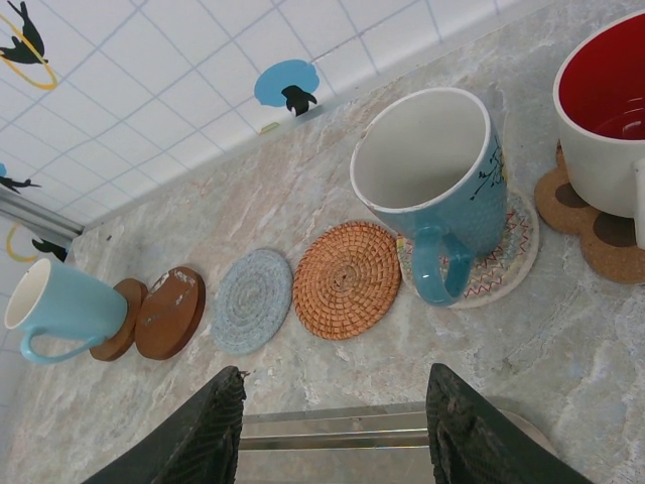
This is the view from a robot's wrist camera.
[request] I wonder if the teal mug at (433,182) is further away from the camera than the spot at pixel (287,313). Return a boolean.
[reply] False
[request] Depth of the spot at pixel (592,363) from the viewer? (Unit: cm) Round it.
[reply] Roughly 22 cm.
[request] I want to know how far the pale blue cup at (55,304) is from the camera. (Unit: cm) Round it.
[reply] Roughly 42 cm.
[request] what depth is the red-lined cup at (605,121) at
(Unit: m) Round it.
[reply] Roughly 0.26 m.
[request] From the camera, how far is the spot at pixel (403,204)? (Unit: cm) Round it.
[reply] Roughly 27 cm.
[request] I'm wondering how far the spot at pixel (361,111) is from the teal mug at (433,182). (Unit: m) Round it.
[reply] Roughly 0.19 m.
